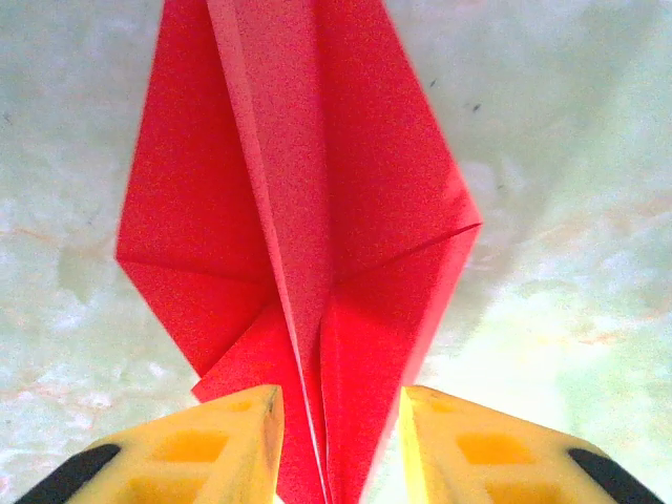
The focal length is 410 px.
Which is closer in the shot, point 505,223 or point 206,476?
point 206,476

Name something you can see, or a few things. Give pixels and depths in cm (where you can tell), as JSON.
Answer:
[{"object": "slim bright red paper plane", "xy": [315, 210]}, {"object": "pale green marbled tabletop", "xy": [567, 158], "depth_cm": 14.1}]

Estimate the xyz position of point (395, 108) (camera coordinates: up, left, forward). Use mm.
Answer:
(48, -20, 137)

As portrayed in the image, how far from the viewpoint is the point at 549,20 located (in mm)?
137

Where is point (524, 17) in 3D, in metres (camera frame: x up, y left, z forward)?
(0.078, -0.063, 0.137)

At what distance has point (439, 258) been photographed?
0.465 ft

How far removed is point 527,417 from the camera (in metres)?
0.15

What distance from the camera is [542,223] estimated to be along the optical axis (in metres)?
0.14

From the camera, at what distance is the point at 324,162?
0.14 m

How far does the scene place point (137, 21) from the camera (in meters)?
0.14

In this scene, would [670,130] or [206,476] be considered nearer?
[206,476]

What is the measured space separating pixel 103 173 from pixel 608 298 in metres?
0.18

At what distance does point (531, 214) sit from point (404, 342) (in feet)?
0.21

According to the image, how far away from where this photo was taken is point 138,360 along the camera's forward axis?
148 mm

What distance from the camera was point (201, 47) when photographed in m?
0.13

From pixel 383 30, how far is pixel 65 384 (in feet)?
0.55

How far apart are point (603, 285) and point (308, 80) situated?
125 millimetres
